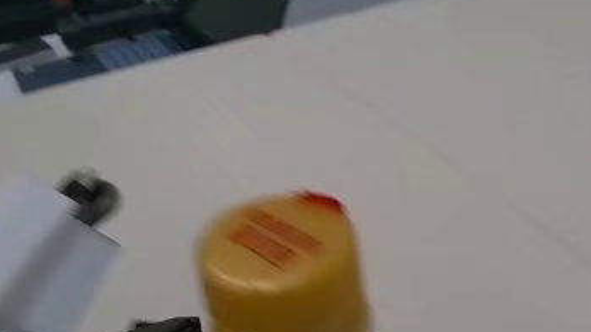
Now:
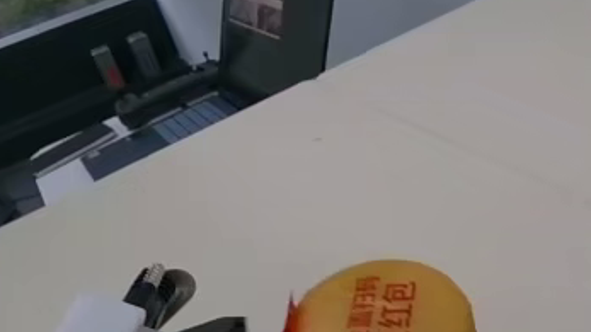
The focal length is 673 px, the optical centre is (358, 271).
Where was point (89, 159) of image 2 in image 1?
[21, 73]
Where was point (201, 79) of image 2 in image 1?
[154, 14]
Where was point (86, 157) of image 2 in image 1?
[18, 70]
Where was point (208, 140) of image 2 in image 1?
[151, 75]
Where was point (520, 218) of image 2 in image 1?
[442, 204]
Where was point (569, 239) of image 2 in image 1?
[484, 230]
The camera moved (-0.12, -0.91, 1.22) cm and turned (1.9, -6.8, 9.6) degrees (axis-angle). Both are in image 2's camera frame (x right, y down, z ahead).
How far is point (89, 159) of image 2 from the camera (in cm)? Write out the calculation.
Same point in image 1: (21, 73)
Lens distortion: small
Without the rotation = (21, 73) rotated by (-1.9, 6.8, -9.6) degrees = (93, 155)
Parallax in x = 93 - 89 = 4 px, too small to triangulate
Depth by eye ~ 98.0 cm
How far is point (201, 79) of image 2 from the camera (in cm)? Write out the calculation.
Same point in image 1: (154, 14)
Lens distortion: small
Without the rotation = (154, 14) rotated by (-1.9, 6.8, -9.6) degrees = (204, 76)
Parallax in x = 204 - 201 = 3 px, too small to triangulate
Depth by eye ~ 104.9 cm
